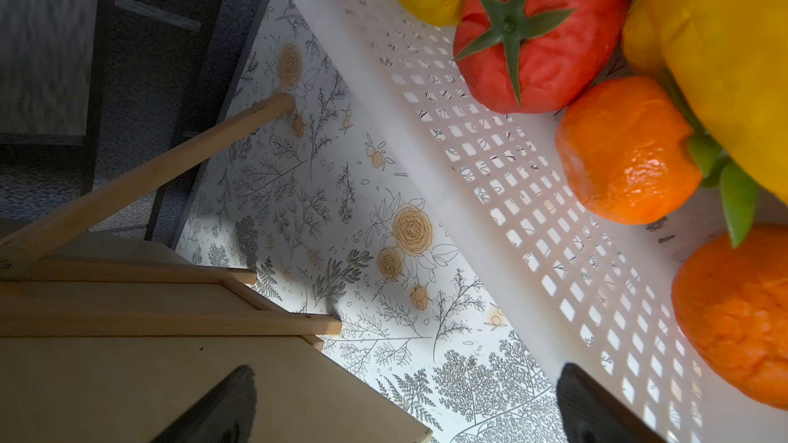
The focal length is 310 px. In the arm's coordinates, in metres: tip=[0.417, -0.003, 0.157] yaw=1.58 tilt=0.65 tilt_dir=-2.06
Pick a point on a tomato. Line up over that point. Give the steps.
Tomato: at (538, 22)
Spot straight below the gripper: (520, 256)
Gap right in the picture ≈ 0.018 m
Gap up in the picture ≈ 0.113 m
Picture right, in the arm's axes = (cos(yaw), sin(yaw)) = (cos(1.58), sin(1.58)) = (-0.009, 1.000)
Picture up, in the arm's axes = (-sin(yaw), cos(yaw)) = (-1.000, -0.009)
Move = gap right × picture right + gap up × picture up = 0.018 × (-0.009, 1.000) + 0.113 × (-1.000, -0.009) = (-0.113, 0.017) m
Goal = tip + move = (0.417, -0.003) + (-0.113, 0.017) = (0.304, 0.014) m
Distance to move = √((-0.113)² + 0.017²) = 0.114 m
Lined up before the move (within 0.02 m)? 0.114 ≥ 0.02, so no
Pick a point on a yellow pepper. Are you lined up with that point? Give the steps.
Yellow pepper: at (742, 51)
Spot straight below the gripper: (520, 256)
Gap right in the picture ≈ 0.074 m
Gap up in the picture ≈ 0.092 m
Picture right, in the arm's axes = (cos(yaw), sin(yaw)) = (cos(1.58), sin(1.58)) = (-0.009, 1.000)
Picture up, in the arm's axes = (-sin(yaw), cos(yaw)) = (-1.000, -0.009)
Move = gap right × picture right + gap up × picture up = 0.074 × (-0.009, 1.000) + 0.092 × (-1.000, -0.009) = (-0.093, 0.073) m
Goal = tip + move = (0.417, -0.003) + (-0.093, 0.073) = (0.324, 0.070) m
Distance to move = √((-0.093)² + 0.073²) = 0.118 m
Lined up (within 0.02 m)? 0.118 ≥ 0.02, so no
